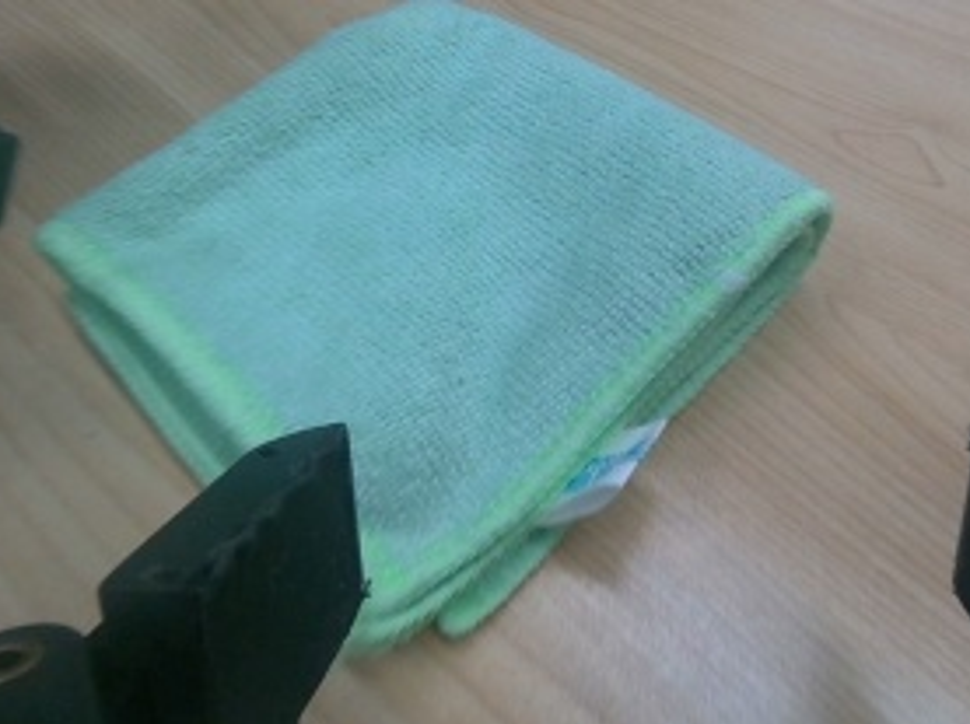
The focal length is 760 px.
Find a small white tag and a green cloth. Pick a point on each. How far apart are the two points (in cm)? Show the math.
Small white tag: at (600, 480), depth ≈ 12.9 cm
Green cloth: at (449, 253), depth ≈ 15.9 cm
Difference across the image ≈ 5.5 cm
Depth difference = 15.9 - 12.9 = 3.0 cm
Distance = sqrt(difference across the image^2 + depth difference^2) = sqrt(5.5^2 + 3.0^2) = 6.3 cm
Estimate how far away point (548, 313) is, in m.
0.148
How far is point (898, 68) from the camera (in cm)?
21.5
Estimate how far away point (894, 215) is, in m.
0.184
